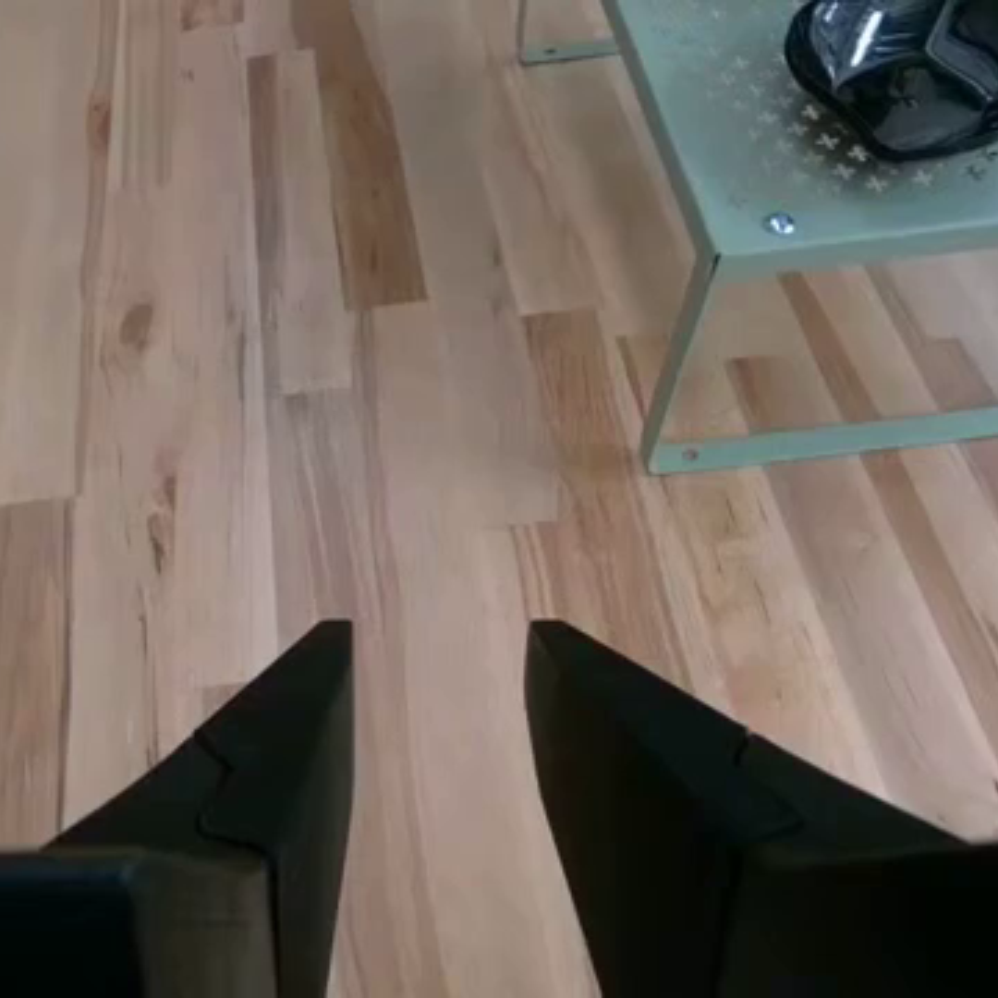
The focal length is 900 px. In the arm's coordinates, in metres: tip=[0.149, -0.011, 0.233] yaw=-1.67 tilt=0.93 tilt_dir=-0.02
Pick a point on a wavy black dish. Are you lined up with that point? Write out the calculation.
Wavy black dish: at (943, 73)
Where the gripper would land if it went straight down: (466, 923)
Gap right in the image: about 0.166 m
Gap up in the image: about 0.228 m
Image right, in the arm's axes = (cos(yaw), sin(yaw)) = (cos(-1.67), sin(-1.67)) = (-0.099, -0.995)
Image up, in the arm's axes = (-sin(yaw), cos(yaw)) = (0.995, -0.099)
Move = gap right * image right + gap up * image up = 0.166 * (-0.099, -0.995) + 0.228 * (0.995, -0.099) = (0.210, -0.188) m
Target = tip + move = (0.149, -0.011) + (0.210, -0.188) = (0.359, -0.199) m
Distance to move = sqrt(0.210^2 + (-0.188)^2) = 0.282 m
Lined up (within 0.02 m)? 0.282 >= 0.02, so no
